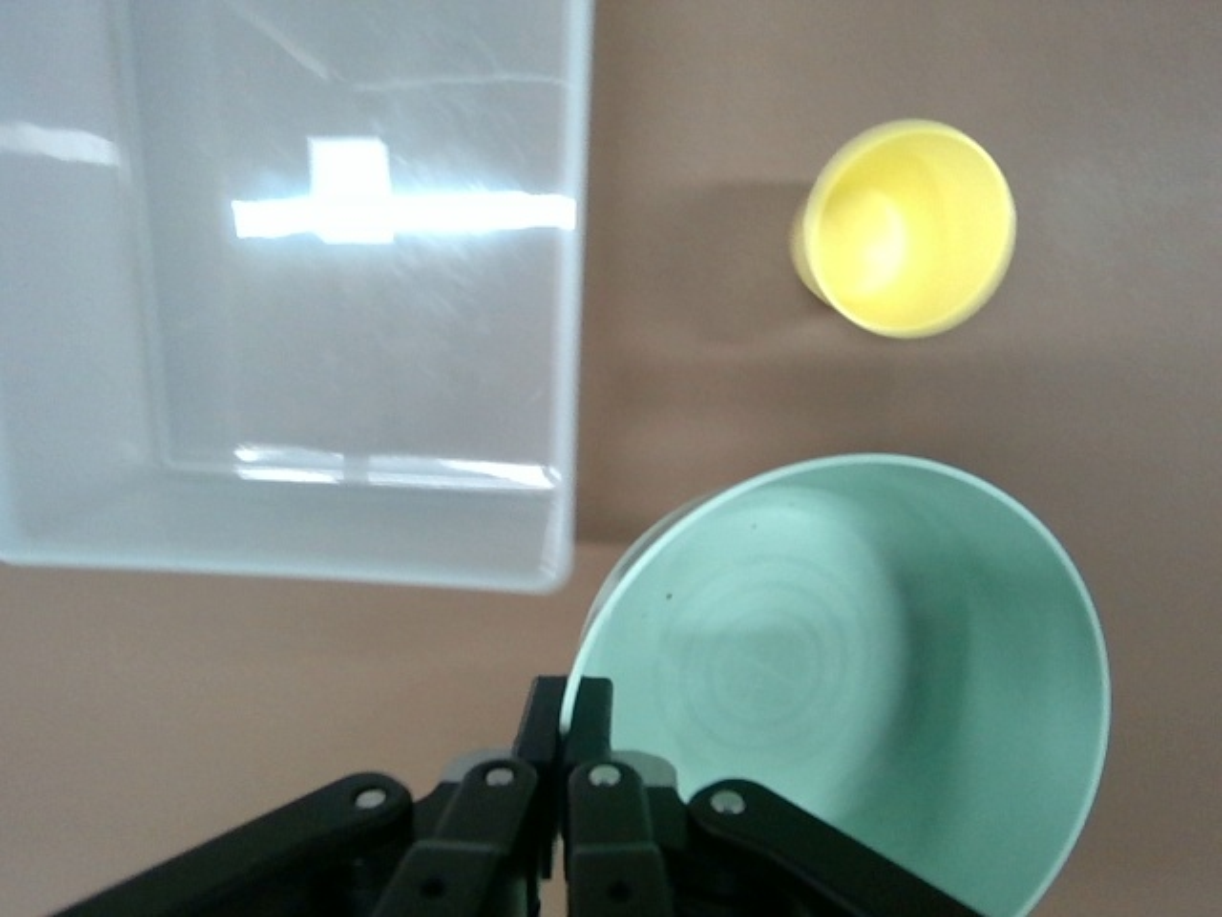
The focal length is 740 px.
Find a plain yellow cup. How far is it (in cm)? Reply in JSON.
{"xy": [902, 239], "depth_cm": 35.2}
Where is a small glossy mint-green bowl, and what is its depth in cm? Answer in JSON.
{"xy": [860, 635], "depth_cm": 20.6}
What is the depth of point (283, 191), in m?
0.36
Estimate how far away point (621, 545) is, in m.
0.40
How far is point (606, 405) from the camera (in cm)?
37.9
